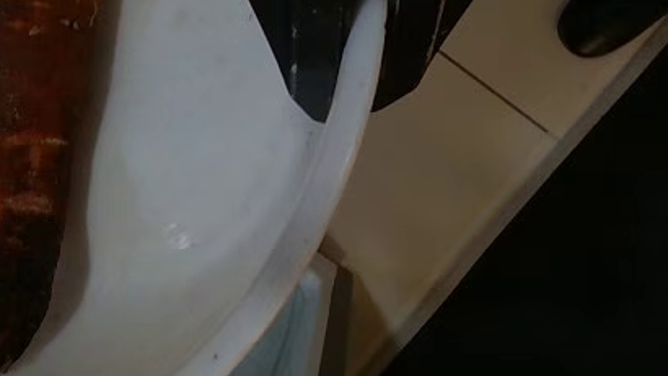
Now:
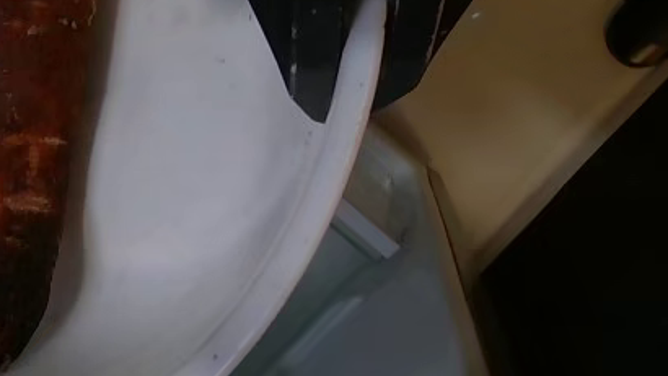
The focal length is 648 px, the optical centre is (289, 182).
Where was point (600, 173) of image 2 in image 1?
[497, 257]
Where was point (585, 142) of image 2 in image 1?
[481, 231]
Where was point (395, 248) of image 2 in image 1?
out of view
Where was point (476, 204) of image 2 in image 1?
[389, 291]
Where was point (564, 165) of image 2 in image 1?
[464, 252]
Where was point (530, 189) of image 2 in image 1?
[436, 275]
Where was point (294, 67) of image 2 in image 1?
on the gripper
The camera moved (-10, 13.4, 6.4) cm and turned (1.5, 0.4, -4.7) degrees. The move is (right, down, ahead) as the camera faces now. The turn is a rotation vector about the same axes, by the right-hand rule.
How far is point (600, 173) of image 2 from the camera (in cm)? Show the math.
Same point in image 1: (497, 257)
Lens distortion: small
With the camera's turn undone = (497, 257) rotated by (-1.5, -0.4, 4.7) degrees = (485, 291)
Shift in y = 291 − 173 = 118 px
Pixels from centre = 291 − 182 = 109 px
Depth = (focal length × move down − pixels from centre × move ahead) / shift = (648 × 13.4 − 109 × 6.4) / 118 = (8683.2 − 697.6) / 118 = 7985.6 / 118 = 67.7 cm
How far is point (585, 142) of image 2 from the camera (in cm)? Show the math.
Same point in image 1: (481, 231)
Lens distortion: small
With the camera's turn undone = (481, 231) rotated by (-1.5, -0.4, 4.7) degrees = (471, 263)
Shift in y = 263 − 142 = 121 px
Pixels from centre = 263 − 182 = 81 px
Depth = (focal length × move down − pixels from centre × move ahead) / shift = (648 × 13.4 − 81 × 6.4) / 121 = (8683.2 − 518.4) / 121 = 8164.8 / 121 = 67.5 cm
